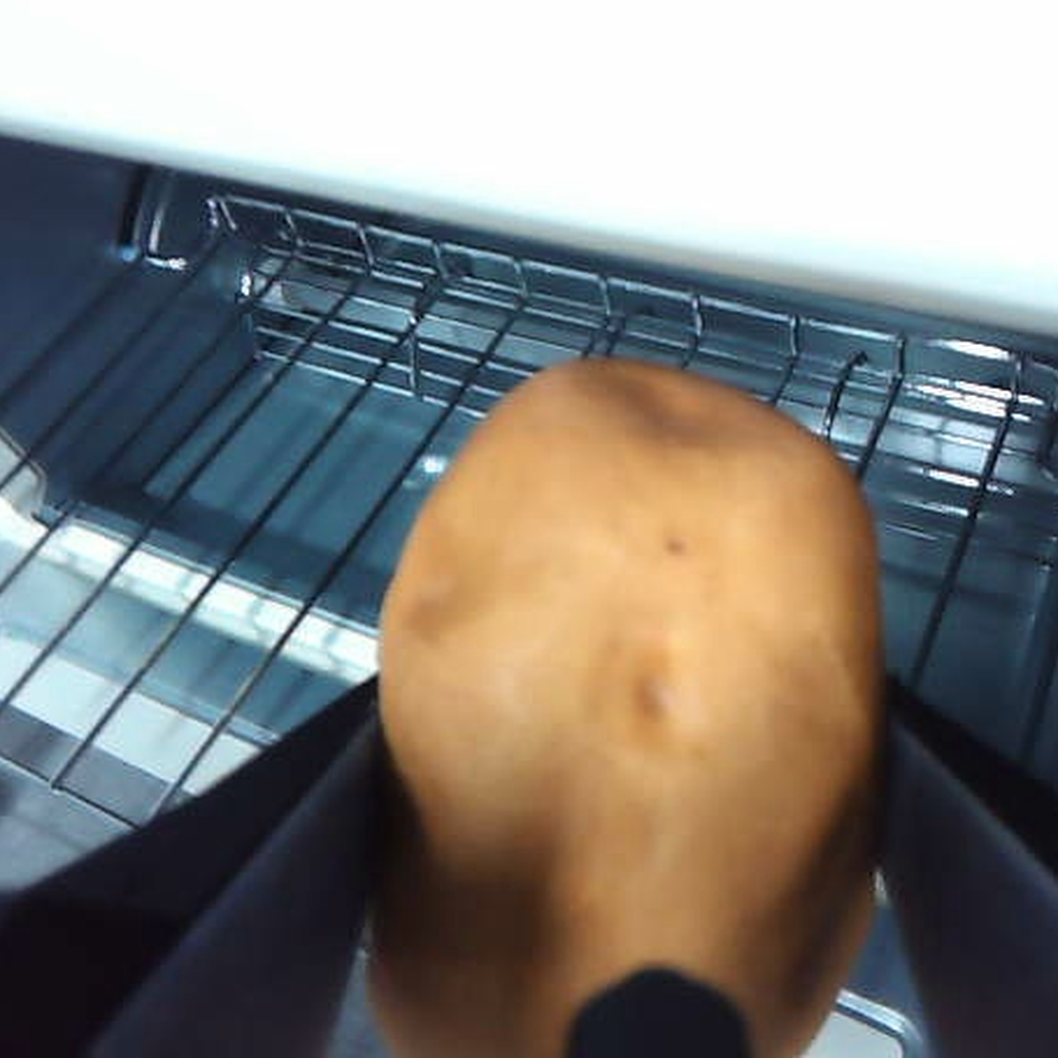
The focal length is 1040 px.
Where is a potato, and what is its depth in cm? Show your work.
Position in the image: (633, 661)
Edges: (382, 704), (879, 721)
Size in the image = √((879 - 382)² + (721 - 704)²) = 497 px
Physical size ≈ 5.2 cm
Depth = focal length · physical size / size in the image = 1040 · 5.2 / 497 = 10.9 cm
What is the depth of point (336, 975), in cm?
10.8
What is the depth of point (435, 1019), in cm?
10.4
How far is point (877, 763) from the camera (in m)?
0.114
